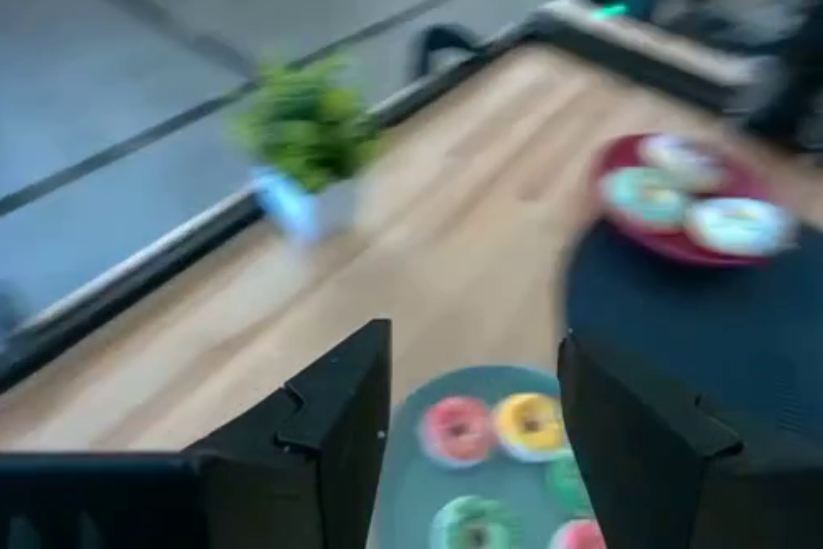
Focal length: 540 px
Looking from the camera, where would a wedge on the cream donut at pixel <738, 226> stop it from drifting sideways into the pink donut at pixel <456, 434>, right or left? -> left
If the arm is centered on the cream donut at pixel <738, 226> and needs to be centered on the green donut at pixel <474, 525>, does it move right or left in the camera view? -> left
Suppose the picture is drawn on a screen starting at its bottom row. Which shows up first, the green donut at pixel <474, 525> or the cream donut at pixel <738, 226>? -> the green donut
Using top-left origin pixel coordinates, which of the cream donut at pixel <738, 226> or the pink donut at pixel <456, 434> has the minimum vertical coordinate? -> the cream donut
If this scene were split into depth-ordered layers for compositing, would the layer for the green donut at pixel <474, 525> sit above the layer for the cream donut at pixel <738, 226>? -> yes
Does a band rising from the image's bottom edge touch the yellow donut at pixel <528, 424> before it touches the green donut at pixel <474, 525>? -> no
